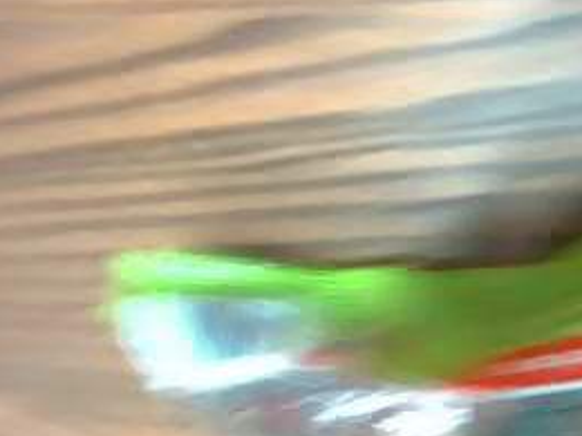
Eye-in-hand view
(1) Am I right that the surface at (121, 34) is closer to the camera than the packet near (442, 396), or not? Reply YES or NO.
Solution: NO.
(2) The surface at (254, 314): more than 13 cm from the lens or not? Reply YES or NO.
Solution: YES.
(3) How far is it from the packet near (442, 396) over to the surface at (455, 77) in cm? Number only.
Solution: 7.2
